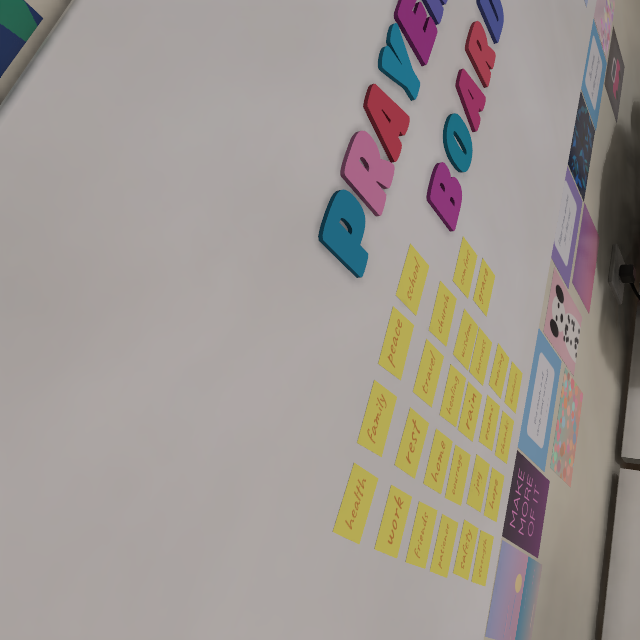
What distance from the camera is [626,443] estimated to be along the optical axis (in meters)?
1.03

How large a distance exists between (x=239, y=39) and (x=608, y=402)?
3.100ft

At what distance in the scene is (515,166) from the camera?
2.149 ft

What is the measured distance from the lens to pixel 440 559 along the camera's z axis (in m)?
0.51

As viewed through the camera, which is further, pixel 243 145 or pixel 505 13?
pixel 505 13

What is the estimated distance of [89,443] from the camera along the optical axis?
10.15 inches

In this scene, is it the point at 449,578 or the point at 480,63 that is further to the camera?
the point at 480,63

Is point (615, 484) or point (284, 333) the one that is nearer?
point (284, 333)

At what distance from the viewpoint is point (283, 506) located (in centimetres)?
35.5

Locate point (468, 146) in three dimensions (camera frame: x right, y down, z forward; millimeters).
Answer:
(145, -170, 551)

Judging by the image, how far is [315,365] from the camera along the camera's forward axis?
0.38 meters

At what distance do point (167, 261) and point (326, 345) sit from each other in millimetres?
137

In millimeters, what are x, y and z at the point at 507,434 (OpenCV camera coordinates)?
(209, 128, 629)

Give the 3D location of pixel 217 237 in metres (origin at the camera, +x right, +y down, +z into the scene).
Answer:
(-0.057, -0.046, 0.316)

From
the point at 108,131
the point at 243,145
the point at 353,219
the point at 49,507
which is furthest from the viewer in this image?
the point at 353,219

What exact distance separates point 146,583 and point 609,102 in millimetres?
1117

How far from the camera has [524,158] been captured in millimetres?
677

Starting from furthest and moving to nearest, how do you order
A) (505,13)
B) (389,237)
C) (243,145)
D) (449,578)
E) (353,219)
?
(505,13) → (449,578) → (389,237) → (353,219) → (243,145)

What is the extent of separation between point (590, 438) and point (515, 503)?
32.8 centimetres

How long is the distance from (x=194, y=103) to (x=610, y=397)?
974 millimetres

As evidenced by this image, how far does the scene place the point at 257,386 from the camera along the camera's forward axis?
0.34m

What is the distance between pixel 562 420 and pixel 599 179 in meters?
0.45

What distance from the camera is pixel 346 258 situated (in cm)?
40.0
